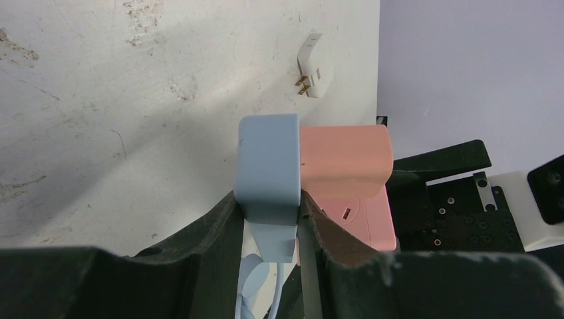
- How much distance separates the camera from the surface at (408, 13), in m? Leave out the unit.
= 0.598
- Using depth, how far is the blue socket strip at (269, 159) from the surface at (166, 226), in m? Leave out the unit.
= 0.124
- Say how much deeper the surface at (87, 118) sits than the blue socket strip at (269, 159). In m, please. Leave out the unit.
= 0.027
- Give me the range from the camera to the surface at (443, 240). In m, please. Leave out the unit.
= 0.231
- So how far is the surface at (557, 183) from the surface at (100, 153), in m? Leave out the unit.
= 0.282
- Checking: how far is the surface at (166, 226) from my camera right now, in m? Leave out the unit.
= 0.206
